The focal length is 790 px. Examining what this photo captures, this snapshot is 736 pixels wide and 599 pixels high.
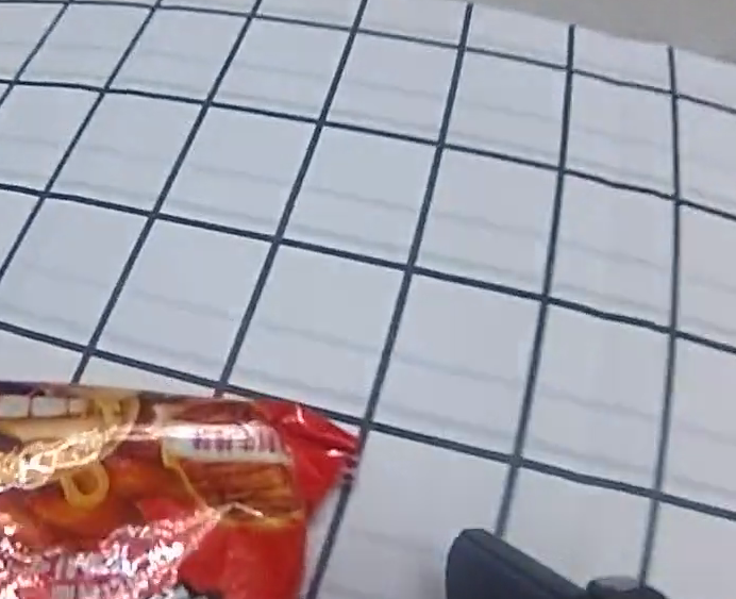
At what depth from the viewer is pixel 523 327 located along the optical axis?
0.213 m

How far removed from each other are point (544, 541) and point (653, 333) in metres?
0.068

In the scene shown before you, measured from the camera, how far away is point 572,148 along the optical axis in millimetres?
247

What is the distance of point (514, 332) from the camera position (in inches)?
8.36

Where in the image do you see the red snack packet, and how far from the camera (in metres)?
(128,585), 0.146 metres

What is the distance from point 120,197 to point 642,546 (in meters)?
0.179

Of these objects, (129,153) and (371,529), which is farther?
(129,153)

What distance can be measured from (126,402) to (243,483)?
30 millimetres

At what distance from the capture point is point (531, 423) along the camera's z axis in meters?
0.199

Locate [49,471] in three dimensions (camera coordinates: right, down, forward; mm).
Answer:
(-65, 36, 151)

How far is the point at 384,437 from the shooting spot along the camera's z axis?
196mm

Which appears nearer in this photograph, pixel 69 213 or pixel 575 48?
pixel 69 213

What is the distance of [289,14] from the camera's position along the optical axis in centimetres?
28.0

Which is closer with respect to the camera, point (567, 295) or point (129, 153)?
point (567, 295)

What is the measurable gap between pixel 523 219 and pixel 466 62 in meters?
0.069

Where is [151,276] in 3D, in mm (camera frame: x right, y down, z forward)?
(-61, -7, 219)

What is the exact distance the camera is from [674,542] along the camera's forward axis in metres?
0.183

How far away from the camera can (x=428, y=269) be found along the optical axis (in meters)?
0.222
